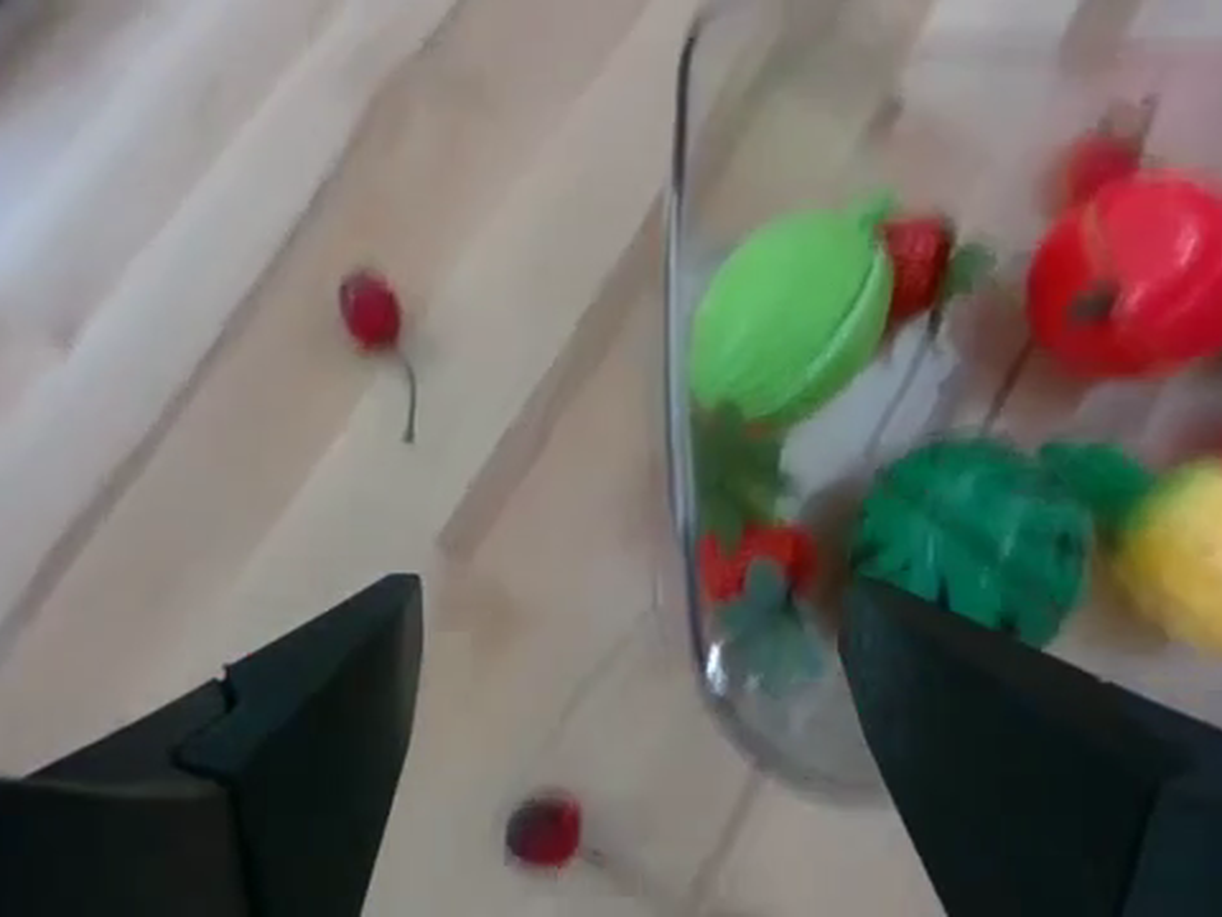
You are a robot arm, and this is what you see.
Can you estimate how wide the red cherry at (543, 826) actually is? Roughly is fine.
2 cm
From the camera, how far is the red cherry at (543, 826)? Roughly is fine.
22 cm
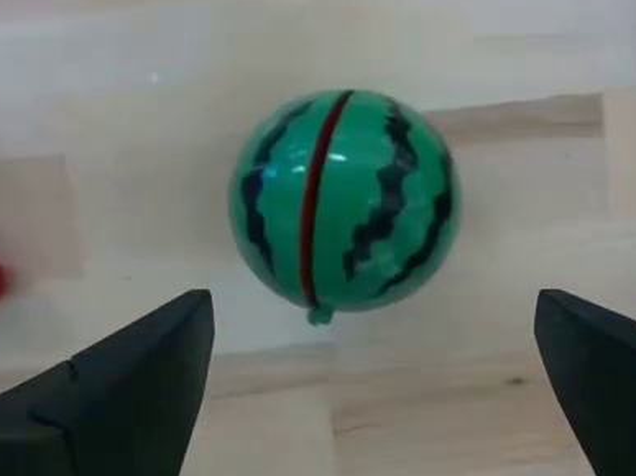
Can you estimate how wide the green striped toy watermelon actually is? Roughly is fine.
6 cm
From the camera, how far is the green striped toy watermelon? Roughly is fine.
12 cm
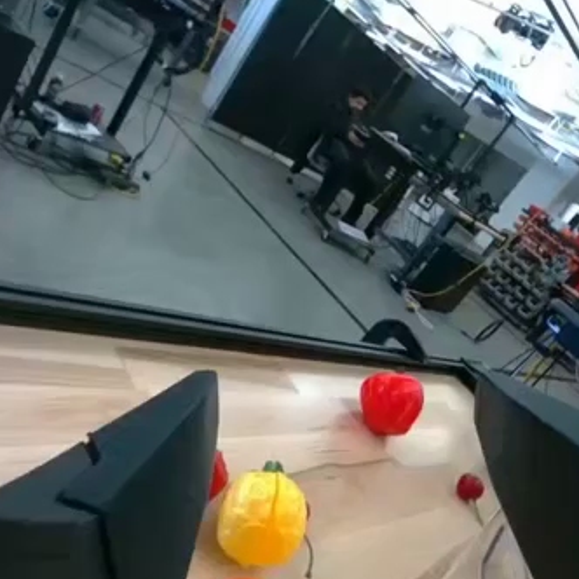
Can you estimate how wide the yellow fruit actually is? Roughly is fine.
4 cm
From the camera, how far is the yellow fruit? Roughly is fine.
28 cm
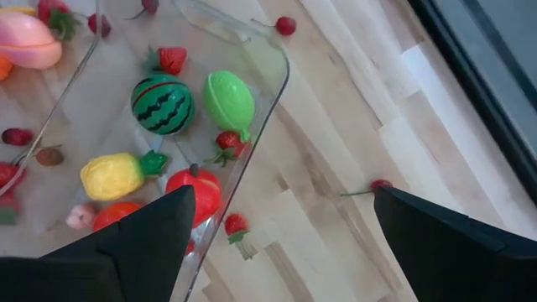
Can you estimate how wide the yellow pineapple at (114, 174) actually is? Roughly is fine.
4 cm
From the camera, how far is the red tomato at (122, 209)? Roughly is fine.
27 cm
